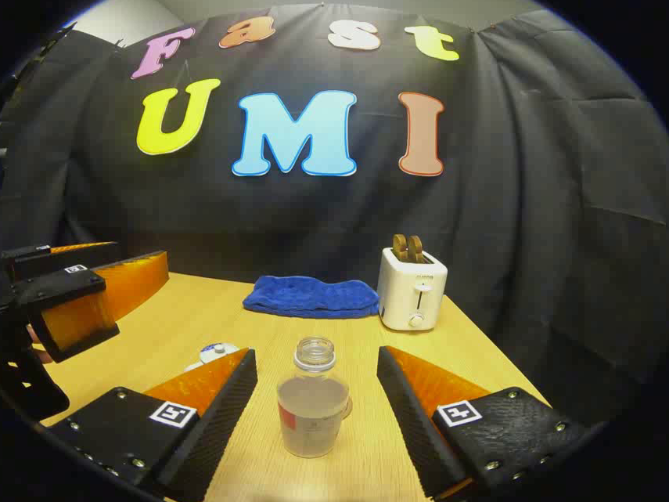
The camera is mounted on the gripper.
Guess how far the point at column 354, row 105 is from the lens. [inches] 23.5 in.
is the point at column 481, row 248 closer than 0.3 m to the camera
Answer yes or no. No.
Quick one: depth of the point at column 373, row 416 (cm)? 26.9 cm.
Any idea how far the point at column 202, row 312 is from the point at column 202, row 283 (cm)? 18.7 cm.
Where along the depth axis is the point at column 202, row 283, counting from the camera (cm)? 66.7 cm.
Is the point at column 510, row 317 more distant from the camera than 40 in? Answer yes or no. No.
